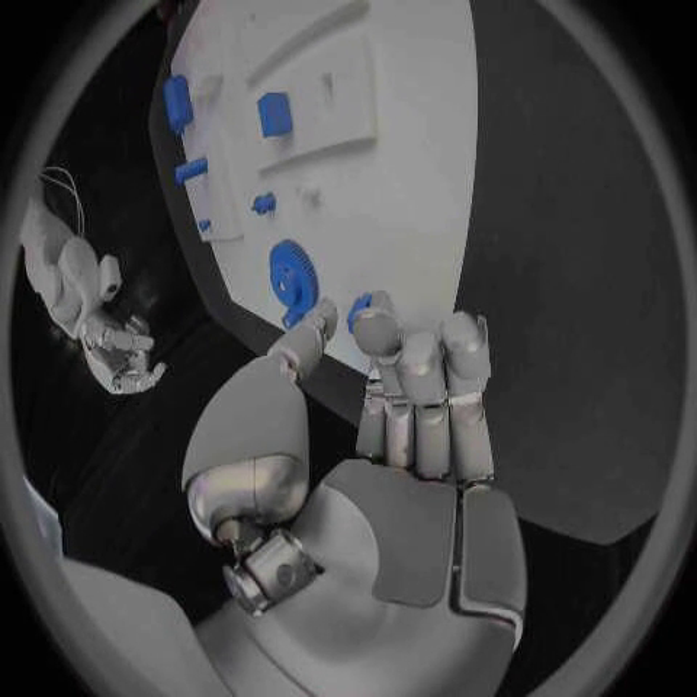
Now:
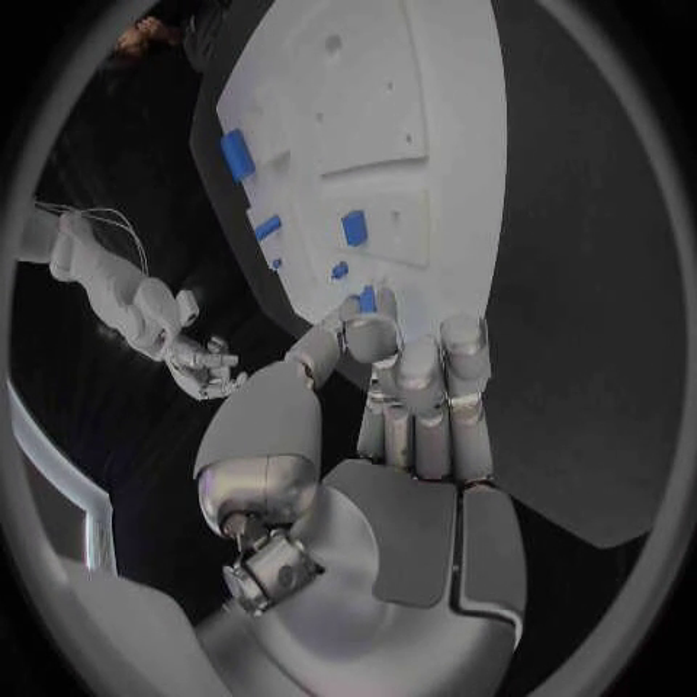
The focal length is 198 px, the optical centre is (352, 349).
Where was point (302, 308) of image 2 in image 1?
[233, 283]
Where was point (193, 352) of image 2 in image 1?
[105, 326]
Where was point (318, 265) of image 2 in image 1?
[244, 209]
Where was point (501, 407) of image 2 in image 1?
[491, 376]
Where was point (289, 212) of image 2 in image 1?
[218, 151]
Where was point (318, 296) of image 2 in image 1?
[248, 261]
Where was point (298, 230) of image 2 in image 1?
[224, 168]
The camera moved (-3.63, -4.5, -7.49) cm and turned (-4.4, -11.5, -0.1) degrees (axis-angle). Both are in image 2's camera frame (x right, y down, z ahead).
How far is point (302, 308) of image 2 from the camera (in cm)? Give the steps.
Match in image 1: (233, 283)
Lens distortion: too large to triangulate
Depth by eye ≈ 42.4 cm
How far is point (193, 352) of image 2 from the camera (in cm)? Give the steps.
Match in image 1: (105, 326)
Lens distortion: too large to triangulate
Depth by eye ≈ 27.9 cm
